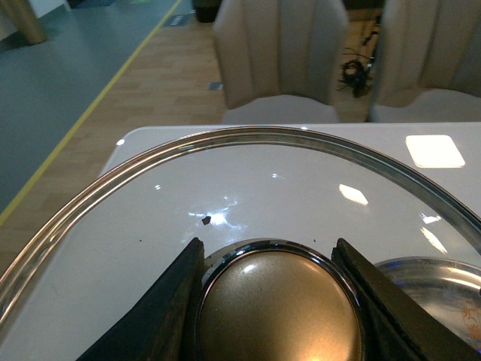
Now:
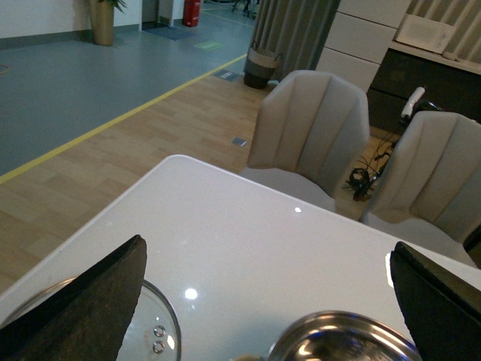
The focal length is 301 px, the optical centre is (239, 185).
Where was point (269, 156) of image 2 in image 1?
[246, 88]
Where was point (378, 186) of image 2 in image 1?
[376, 72]
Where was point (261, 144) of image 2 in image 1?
[232, 78]
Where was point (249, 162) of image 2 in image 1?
[228, 103]
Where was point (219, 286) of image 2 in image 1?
hidden
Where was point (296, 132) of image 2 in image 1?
[265, 49]
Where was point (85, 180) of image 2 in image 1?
[79, 188]
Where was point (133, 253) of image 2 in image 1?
on the gripper
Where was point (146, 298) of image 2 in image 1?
hidden
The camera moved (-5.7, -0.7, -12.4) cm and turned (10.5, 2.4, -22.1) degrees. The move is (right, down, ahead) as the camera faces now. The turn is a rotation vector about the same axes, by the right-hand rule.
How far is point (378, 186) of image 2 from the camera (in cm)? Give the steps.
Same point in image 1: (376, 72)
Lens distortion: small
With the camera's turn undone = (376, 72) rotated by (-10.5, -2.4, 22.1) degrees = (377, 185)
Disparity in x = 377 - 378 = -1 px, too small to triangulate
Estimated depth ~ 130.0 cm
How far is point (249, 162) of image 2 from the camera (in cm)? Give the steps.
Same point in image 1: (228, 103)
Lens distortion: small
With the camera's turn undone = (228, 103) rotated by (-10.5, -2.4, 22.1) degrees = (237, 158)
Disparity in x = 237 - 249 = -12 px
Pixels from centre = 237 - 239 = -2 px
Depth = (focal length * move right - pixels from centre * move ahead) / disparity = (301 * (-5.7) - (-2) * (-12.4)) / (-12) = (-1715.7 - 24.8) / (-12) = -1740.5 / (-12) = 145.0 cm
